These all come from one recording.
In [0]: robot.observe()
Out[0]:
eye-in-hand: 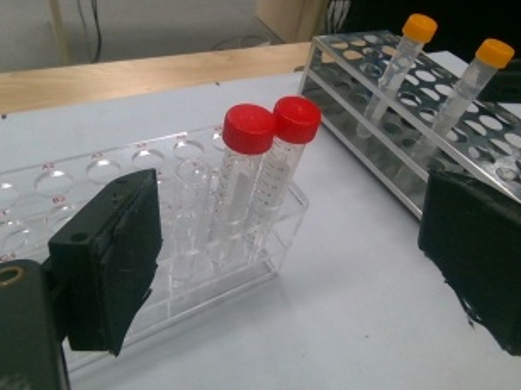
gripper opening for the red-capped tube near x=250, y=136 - 0.8 in
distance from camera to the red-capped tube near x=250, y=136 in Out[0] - 5.6 in
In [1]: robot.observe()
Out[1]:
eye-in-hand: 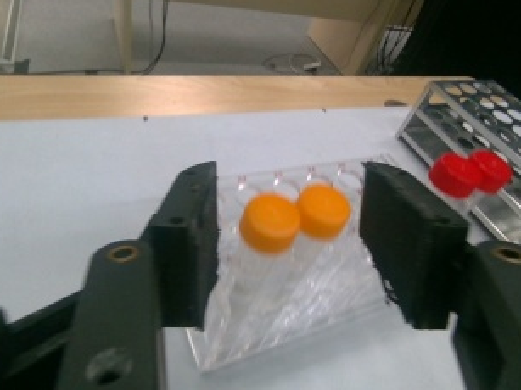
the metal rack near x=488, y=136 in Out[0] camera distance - 10.7 in
